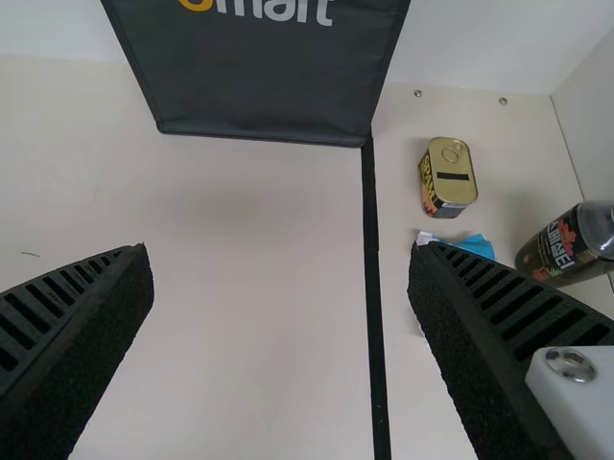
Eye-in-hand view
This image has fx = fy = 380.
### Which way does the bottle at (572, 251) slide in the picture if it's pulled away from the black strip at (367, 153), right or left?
right

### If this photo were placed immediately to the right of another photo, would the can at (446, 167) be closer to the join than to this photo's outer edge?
no

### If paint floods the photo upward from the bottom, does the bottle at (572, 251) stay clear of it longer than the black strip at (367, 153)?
no

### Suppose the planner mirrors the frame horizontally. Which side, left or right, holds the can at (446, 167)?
left

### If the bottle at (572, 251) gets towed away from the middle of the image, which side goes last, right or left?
left

